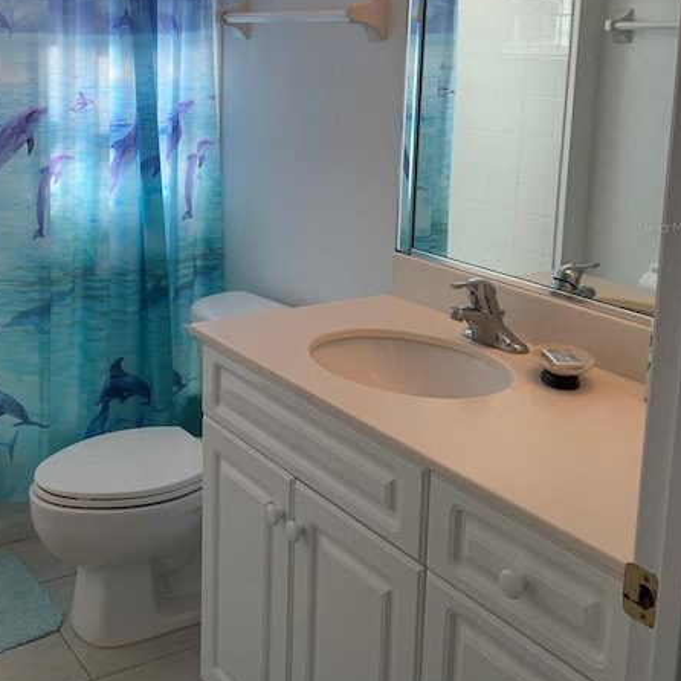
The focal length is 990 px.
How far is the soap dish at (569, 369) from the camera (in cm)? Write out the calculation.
Endpoints: (538, 366), (593, 366)
Physical size: about 9.6 cm
Size in the image = 593 - 538 = 55 px
Depth = focal length * physical size / size in the image = 990 * 9.6 / 55 = 172.8 cm
